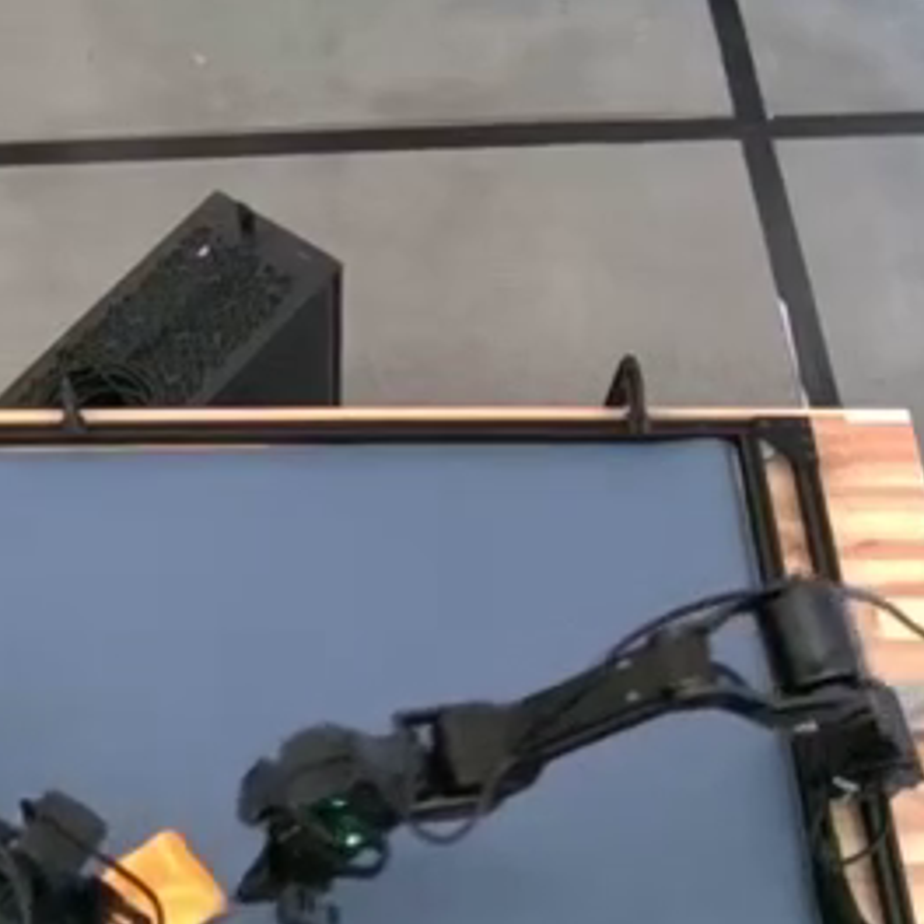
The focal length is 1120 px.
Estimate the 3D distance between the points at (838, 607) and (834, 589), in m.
0.013
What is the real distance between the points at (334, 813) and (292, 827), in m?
0.037
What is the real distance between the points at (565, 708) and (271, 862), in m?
0.273
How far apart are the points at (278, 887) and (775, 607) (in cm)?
40.9
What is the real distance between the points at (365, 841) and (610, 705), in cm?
23.8
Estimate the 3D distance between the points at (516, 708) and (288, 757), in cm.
24.3
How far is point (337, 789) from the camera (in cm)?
78.4
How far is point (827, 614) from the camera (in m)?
0.698
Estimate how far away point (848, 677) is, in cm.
69.1
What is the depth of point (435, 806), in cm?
80.6
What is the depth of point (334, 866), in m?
0.883
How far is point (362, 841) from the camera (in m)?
0.868
